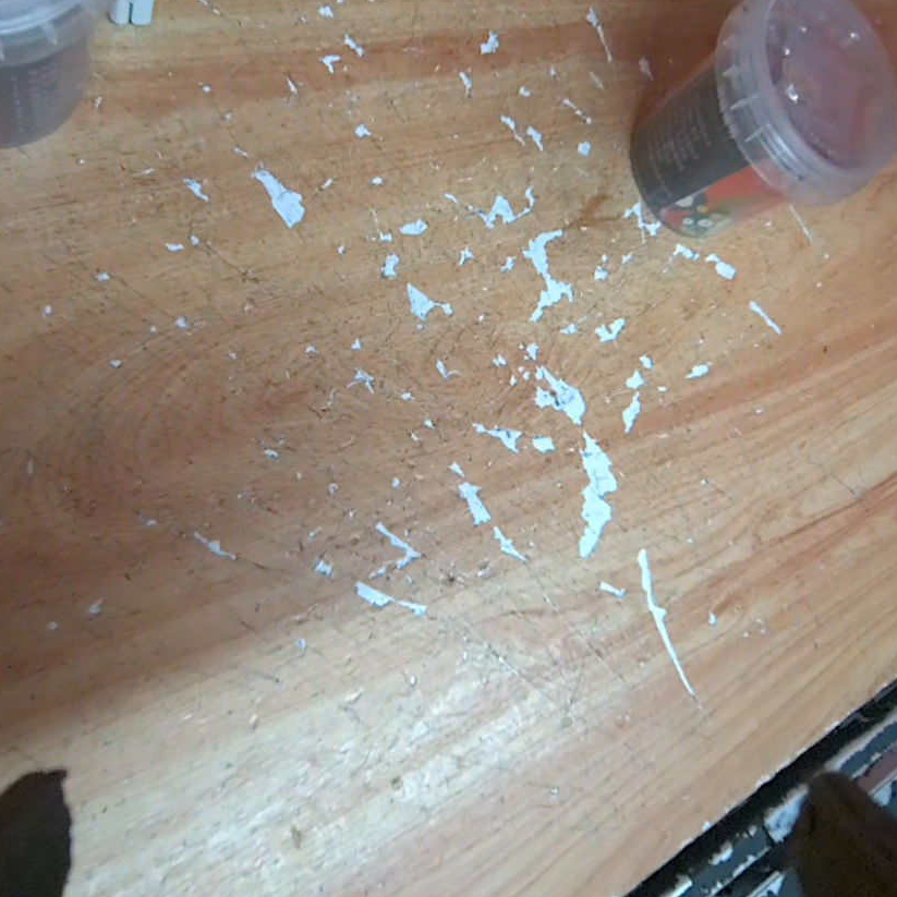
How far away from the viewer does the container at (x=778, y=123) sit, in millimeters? 227 millimeters or so.
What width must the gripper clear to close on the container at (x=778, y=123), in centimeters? Probably around 6.1 centimeters.
